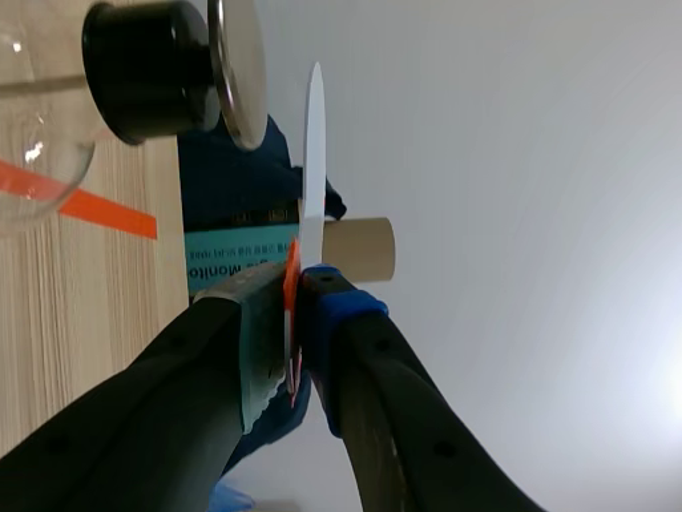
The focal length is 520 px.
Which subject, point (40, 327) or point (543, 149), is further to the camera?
point (543, 149)

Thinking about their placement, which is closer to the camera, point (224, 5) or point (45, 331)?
point (224, 5)

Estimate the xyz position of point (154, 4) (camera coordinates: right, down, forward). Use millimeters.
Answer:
(-50, -68, 141)

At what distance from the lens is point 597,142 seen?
989 mm

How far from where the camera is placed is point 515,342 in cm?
134.1

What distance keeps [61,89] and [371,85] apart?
0.836m

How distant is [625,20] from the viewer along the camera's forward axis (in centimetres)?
86.0

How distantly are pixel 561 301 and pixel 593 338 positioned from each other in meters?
0.178

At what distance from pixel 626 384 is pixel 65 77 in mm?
1630

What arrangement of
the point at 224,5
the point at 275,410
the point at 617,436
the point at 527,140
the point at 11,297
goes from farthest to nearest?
the point at 617,436
the point at 527,140
the point at 275,410
the point at 11,297
the point at 224,5

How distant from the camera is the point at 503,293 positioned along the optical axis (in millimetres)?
1233

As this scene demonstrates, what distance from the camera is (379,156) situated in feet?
3.329

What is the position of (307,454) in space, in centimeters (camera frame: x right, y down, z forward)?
(-11.1, 66.8, 173.2)

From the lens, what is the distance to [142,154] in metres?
0.426

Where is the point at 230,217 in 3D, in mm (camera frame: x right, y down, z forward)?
(-119, -41, 564)

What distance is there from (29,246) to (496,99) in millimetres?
849

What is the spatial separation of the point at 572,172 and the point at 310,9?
0.586 metres

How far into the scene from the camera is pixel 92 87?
0.451ft

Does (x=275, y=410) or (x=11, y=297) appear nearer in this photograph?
(x=11, y=297)

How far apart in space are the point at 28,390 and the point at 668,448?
1940 mm

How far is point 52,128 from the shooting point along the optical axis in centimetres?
15.6

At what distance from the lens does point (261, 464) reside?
1.773 metres

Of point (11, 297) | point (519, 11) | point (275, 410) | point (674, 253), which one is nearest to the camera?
point (11, 297)
